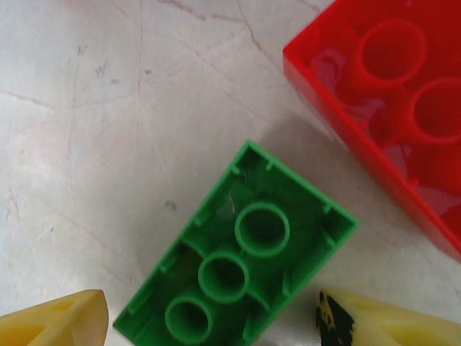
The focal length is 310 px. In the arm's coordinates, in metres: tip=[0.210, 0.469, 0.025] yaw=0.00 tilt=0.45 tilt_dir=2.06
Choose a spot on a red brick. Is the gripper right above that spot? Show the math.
Red brick: at (398, 102)
Going straight down, the gripper lands at: (211, 305)
Error right in the image ≈ 0.047 m
Error up in the image ≈ 0.056 m
Image right, in the arm's axes = (cos(yaw), sin(yaw)) = (cos(0.00), sin(0.00)) = (1.000, 0.000)
Image up, in the arm's axes = (-sin(yaw), cos(yaw)) = (0.000, 1.000)
Move = error right × image right + error up × image up = 0.047 × (1.000, 0.000) + 0.056 × (0.000, 1.000) = (0.047, 0.056) m
Target = tip + move = (0.210, 0.469) + (0.047, 0.056) = (0.257, 0.525) m
Distance to move = √(0.047² + 0.056²) = 0.073 m
Lined up (within 0.02 m)? 0.073 ≥ 0.02, so no
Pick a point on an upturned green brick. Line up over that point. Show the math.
Upturned green brick: at (234, 259)
Going straight down, the gripper lands at: (211, 305)
Error right in the image ≈ 0.009 m
Error up in the image ≈ 0.018 m
Image right, in the arm's axes = (cos(yaw), sin(yaw)) = (cos(0.00), sin(0.00)) = (1.000, 0.000)
Image up, in the arm's axes = (-sin(yaw), cos(yaw)) = (0.000, 1.000)
Move = error right × image right + error up × image up = 0.009 × (1.000, 0.000) + 0.018 × (0.000, 1.000) = (0.009, 0.018) m
Target = tip + move = (0.210, 0.469) + (0.009, 0.018) = (0.219, 0.487) m
Distance to move = √(0.009² + 0.018²) = 0.02012 m
Lined up before the move (within 0.02 m)? 0.02012 ≥ 0.02, so no
